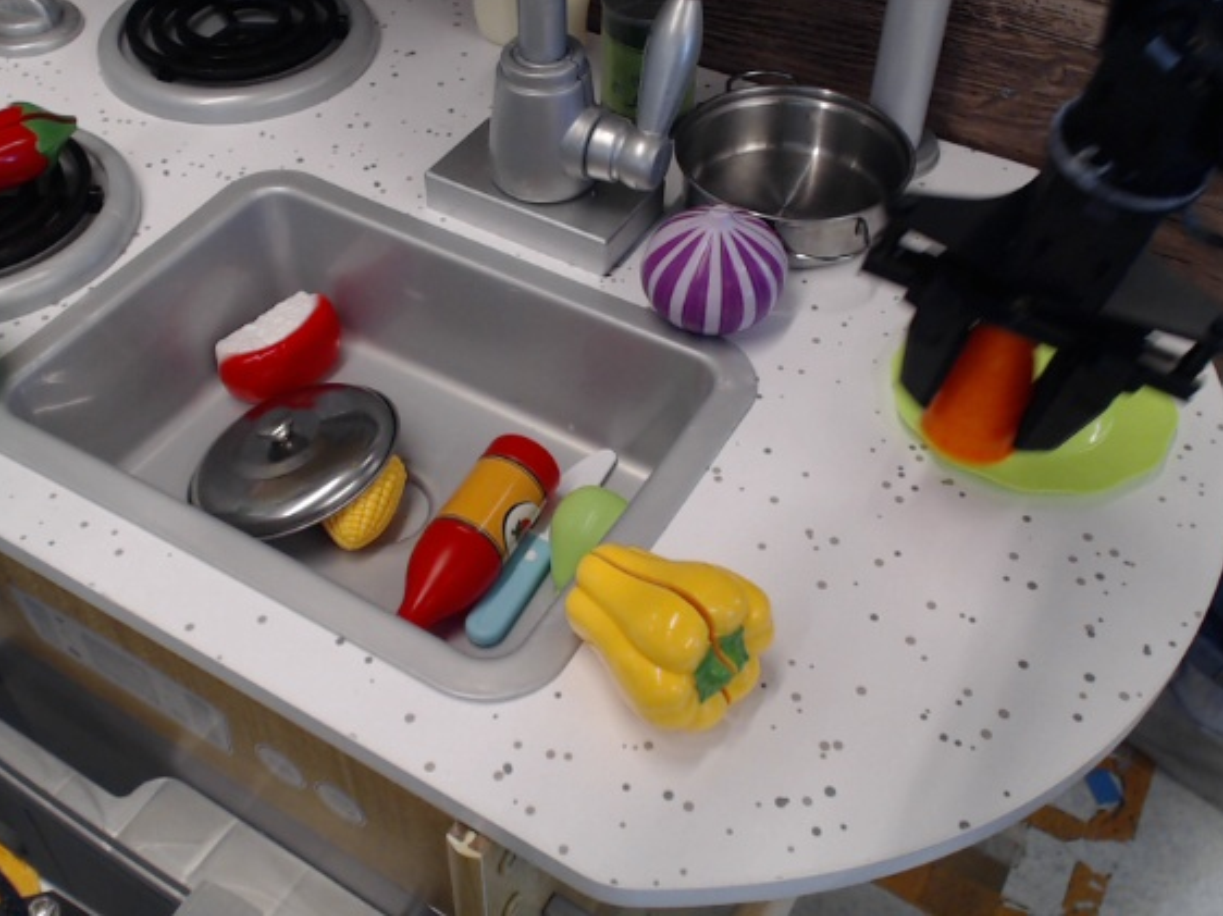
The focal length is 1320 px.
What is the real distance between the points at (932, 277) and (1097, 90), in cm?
7.5
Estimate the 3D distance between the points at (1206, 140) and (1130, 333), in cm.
7.3
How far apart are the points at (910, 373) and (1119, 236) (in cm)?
8.4
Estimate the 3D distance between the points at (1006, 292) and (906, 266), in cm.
3.0
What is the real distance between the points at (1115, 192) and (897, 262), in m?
0.076
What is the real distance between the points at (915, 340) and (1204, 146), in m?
0.103
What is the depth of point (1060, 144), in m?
0.338
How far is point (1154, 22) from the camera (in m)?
0.316
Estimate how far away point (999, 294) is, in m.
0.391
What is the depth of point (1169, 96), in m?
0.312
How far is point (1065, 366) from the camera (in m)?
0.406
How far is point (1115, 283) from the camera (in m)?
0.361
